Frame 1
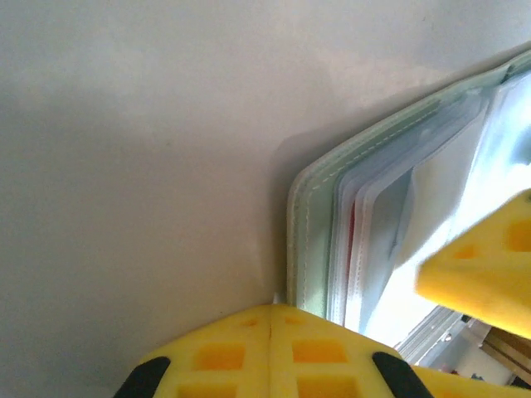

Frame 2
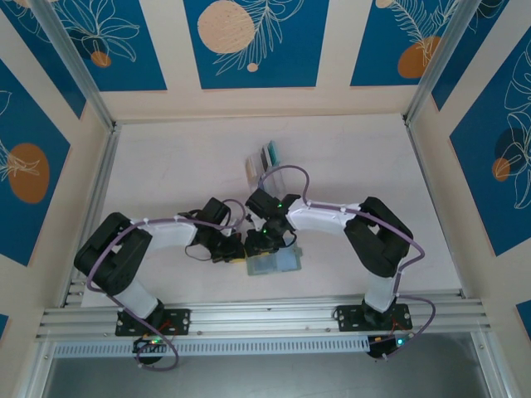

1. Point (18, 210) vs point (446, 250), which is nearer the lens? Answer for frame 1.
Point (18, 210).
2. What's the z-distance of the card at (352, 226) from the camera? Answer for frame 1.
0.084 m.
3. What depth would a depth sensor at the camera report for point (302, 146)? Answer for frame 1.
0.071 m.
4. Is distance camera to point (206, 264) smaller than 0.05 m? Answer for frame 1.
No.
